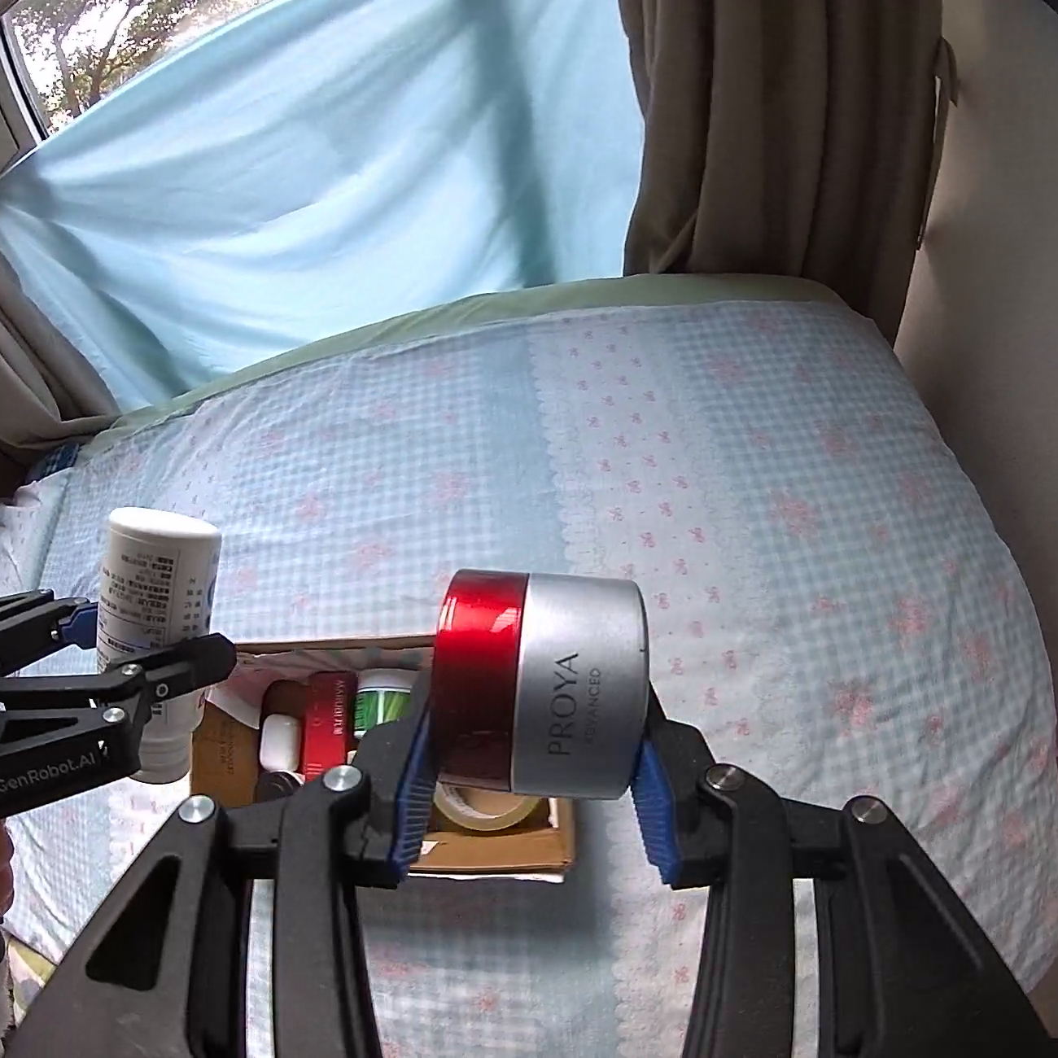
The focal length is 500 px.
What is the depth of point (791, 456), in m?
0.476
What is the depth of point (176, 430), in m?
0.670
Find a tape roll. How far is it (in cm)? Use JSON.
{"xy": [493, 810], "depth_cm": 36.9}
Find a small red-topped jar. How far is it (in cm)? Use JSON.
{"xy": [538, 659], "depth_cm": 9.5}
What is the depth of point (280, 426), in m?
0.621
